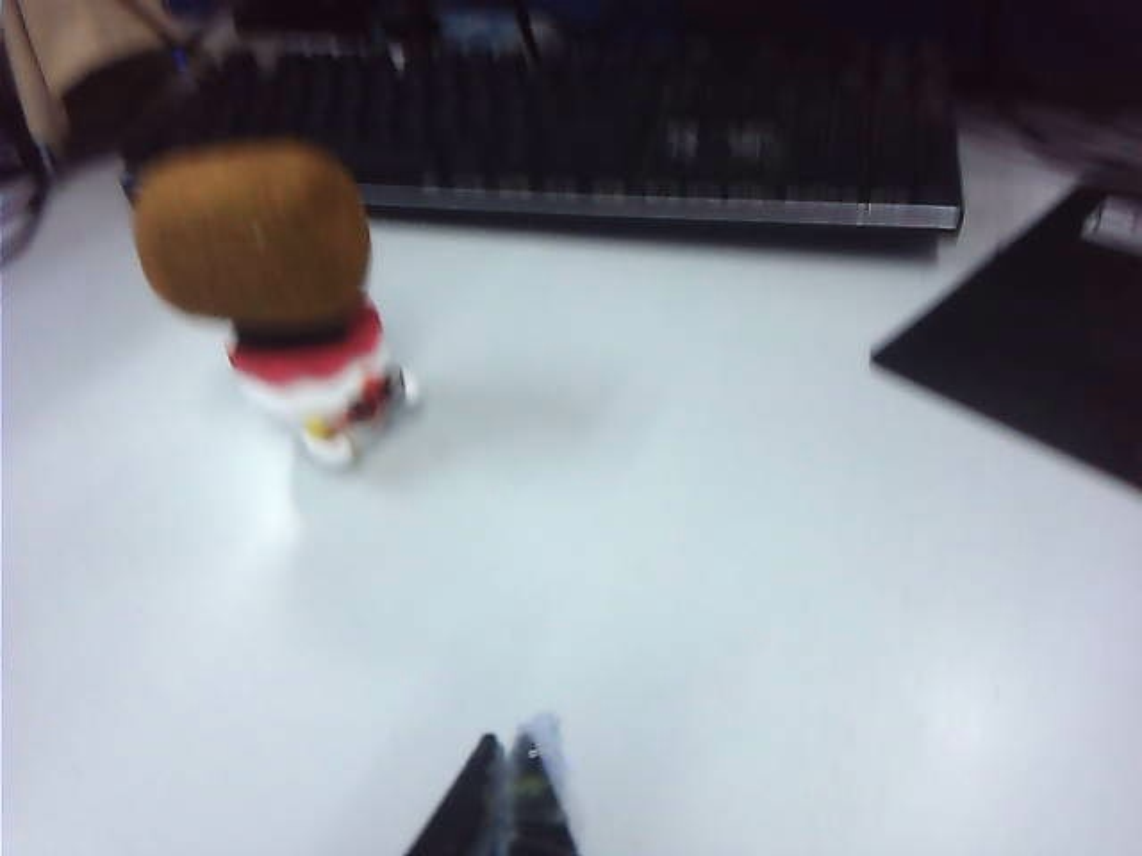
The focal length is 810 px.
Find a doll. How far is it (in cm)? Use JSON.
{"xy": [252, 230], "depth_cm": 22.9}
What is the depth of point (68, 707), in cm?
22.6
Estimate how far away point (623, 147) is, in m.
0.40
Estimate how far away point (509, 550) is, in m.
0.26
